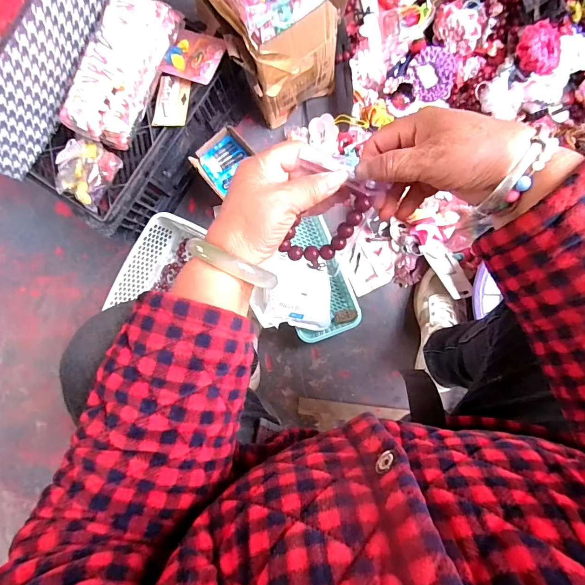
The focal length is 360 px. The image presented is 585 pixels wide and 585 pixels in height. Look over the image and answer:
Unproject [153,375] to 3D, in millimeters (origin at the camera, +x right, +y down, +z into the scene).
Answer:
(-92, 55, 239)

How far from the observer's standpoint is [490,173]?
0.760 ft

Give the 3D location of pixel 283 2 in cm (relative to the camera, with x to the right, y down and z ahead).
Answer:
(-1.3, -40.8, 49.3)

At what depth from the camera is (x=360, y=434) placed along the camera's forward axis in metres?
0.253

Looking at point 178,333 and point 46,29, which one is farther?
point 46,29

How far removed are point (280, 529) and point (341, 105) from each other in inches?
29.26

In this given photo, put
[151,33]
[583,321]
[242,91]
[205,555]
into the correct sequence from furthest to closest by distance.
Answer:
[242,91]
[151,33]
[583,321]
[205,555]

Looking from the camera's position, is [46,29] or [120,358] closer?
[120,358]

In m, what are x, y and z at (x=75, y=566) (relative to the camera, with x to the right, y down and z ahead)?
(-0.116, 0.145, 0.194)

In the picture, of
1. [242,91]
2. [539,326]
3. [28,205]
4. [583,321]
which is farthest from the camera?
[28,205]

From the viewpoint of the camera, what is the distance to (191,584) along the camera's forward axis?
0.564 ft

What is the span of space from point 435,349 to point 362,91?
528mm

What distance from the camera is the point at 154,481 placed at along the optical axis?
23.4 cm

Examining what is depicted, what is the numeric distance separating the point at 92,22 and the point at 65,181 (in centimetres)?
24.6

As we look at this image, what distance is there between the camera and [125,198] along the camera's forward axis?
59.7cm

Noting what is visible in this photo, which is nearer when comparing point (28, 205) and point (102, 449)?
point (102, 449)

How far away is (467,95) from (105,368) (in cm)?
81.9

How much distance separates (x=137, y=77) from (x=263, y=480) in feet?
1.897

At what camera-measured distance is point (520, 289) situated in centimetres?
25.8

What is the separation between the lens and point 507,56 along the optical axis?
71.0 cm

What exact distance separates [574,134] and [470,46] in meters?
0.270

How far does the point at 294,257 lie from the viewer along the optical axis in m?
0.338

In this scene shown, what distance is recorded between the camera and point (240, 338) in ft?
0.866
